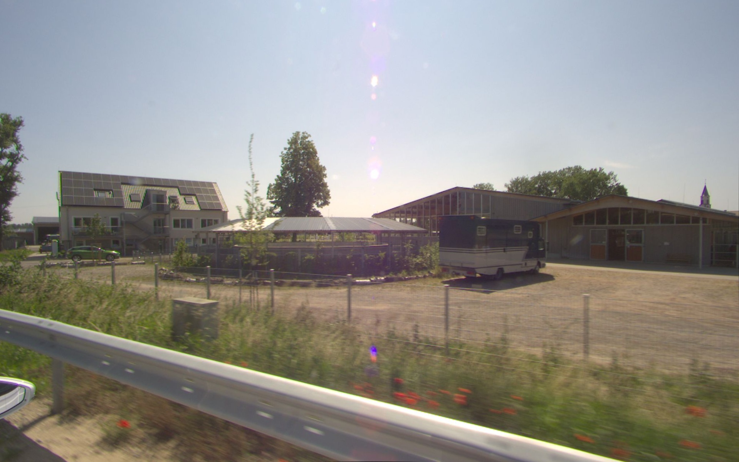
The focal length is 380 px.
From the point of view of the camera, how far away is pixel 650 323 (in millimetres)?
12278

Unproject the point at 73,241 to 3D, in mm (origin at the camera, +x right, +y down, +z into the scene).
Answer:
(-35952, 1227, 46048)

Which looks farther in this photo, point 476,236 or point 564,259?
point 564,259

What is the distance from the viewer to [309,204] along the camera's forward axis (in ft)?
163

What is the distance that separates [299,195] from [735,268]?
39818 mm

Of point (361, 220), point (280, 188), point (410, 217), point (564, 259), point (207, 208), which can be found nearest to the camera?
point (361, 220)

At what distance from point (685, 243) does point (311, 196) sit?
118 ft

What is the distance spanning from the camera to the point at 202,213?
181 ft

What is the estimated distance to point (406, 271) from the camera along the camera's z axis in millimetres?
24033

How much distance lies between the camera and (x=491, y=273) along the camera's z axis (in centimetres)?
2152

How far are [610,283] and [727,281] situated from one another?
22.2ft

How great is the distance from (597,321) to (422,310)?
18.9 feet

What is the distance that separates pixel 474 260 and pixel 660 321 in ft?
29.8

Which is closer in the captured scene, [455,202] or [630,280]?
[630,280]

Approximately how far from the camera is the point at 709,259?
92.1 ft

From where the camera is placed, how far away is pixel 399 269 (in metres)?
24.4

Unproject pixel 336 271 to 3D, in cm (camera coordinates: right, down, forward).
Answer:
(-192, 224, 2193)

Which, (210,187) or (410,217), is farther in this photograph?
(210,187)

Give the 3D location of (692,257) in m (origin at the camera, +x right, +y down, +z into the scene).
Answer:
(24.64, 1.94, 28.75)

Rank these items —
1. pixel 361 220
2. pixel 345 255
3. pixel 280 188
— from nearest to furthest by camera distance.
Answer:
pixel 345 255, pixel 361 220, pixel 280 188

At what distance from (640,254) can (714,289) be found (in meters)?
13.2

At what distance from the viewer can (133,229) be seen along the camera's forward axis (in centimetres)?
4972

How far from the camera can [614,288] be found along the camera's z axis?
64.0ft
